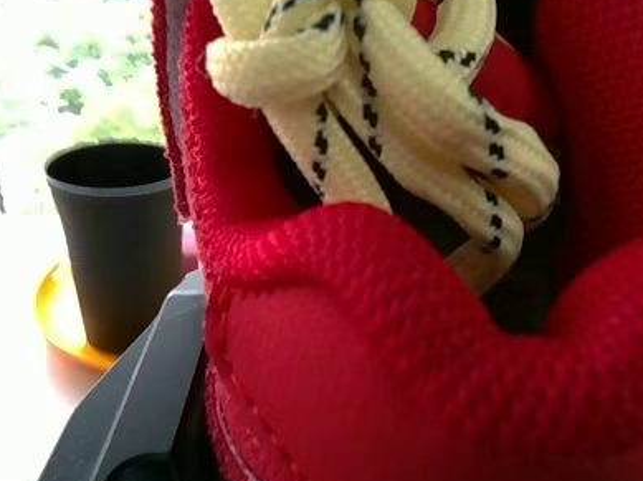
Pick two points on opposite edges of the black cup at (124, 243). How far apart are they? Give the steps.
Real size: about 6.7 cm
Endpoints: (68, 257), (180, 230)
Size in the image = sqrt((180 - 68)^2 + (257 - 230)^2) = 115 px
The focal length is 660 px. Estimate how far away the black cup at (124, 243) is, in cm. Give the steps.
Distance from the camera = focal length * real size / size in the image = 660 * 6.7 / 115 = 38.5 cm
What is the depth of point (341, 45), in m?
0.060
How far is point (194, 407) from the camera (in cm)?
6.7
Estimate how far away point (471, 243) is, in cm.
6.6
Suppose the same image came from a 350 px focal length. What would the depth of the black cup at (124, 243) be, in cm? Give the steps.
Distance from the camera = focal length * real size / size in the image = 350 * 6.7 / 115 = 20.4 cm
